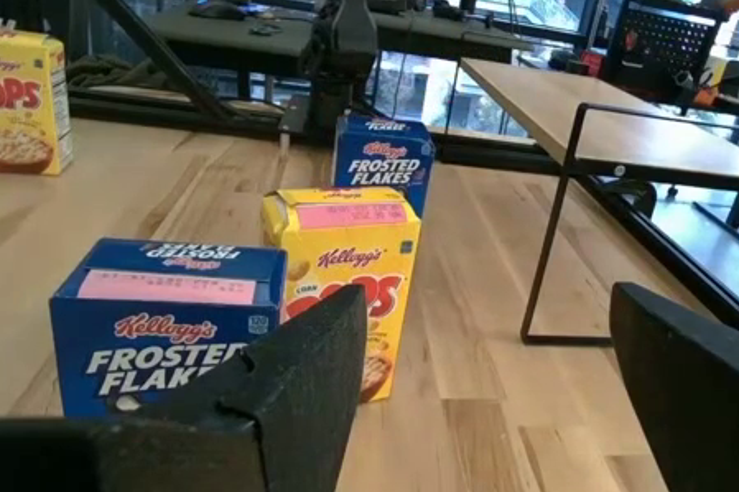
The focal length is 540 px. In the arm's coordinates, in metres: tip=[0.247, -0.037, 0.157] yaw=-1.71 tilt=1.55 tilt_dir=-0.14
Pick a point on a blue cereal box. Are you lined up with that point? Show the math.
Blue cereal box: at (162, 303)
Going straight down, the gripper lands: below the picture
Error right in the picture ~ -0.097 m
Error up in the picture ~ 0.058 m
Picture right, in the arm's axes = (cos(yaw), sin(yaw)) = (cos(-1.71), sin(-1.71)) = (-0.139, -0.990)
Picture up, in the arm's axes = (-sin(yaw), cos(yaw)) = (0.990, -0.139)
Move = error right * picture right + error up * picture up = -0.097 * (-0.139, -0.990) + 0.058 * (0.990, -0.139) = (0.071, 0.088) m
New position = tip + move = (0.247, -0.037) + (0.071, 0.088) = (0.318, 0.051) m
Length of the move = sqrt(0.071**2 + 0.088**2) = 0.113 m
Lined up (within 0.02 m)? 0.113 >= 0.02, so no
